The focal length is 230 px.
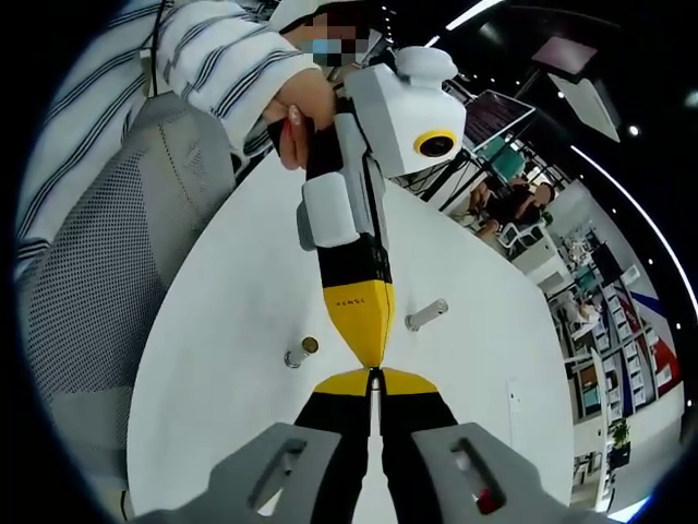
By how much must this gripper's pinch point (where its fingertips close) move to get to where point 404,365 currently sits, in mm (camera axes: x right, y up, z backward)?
(47, -64, -151)

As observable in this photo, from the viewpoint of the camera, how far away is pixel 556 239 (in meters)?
3.89

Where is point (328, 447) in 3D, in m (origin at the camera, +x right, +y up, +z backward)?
(-0.010, -0.049, -0.048)

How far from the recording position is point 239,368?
17.9cm

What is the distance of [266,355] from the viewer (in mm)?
201

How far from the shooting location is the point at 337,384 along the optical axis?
0.303 feet

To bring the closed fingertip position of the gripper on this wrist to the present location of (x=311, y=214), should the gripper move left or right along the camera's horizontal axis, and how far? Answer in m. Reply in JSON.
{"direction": "left", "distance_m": 0.027}

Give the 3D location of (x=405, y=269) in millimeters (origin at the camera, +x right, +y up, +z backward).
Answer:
(69, -3, -385)

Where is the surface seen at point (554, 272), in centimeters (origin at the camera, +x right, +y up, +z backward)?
(284.9, -7.6, -259.7)

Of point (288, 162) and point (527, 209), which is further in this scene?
point (527, 209)

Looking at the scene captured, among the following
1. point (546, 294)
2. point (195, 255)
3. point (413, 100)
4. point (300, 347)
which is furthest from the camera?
point (546, 294)

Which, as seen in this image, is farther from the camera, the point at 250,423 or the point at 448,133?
the point at 250,423

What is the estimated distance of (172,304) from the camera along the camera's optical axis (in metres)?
0.17

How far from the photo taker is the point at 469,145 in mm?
532

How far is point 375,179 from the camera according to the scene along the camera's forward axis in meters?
0.15

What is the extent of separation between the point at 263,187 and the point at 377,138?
27.1 centimetres

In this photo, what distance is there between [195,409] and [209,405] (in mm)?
16

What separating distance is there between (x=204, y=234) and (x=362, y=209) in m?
0.23

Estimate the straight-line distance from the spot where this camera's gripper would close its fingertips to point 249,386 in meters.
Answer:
0.13

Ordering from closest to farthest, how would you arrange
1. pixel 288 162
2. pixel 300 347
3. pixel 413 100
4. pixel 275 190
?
pixel 413 100 < pixel 288 162 < pixel 300 347 < pixel 275 190

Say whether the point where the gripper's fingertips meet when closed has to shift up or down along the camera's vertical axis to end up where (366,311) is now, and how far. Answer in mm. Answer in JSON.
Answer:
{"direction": "up", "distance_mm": 42}

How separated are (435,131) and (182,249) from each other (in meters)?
0.30

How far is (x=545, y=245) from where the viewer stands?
2537 millimetres

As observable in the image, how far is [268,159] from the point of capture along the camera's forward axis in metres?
0.36

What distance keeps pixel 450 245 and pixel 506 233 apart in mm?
1962

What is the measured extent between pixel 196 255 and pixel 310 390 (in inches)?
7.55
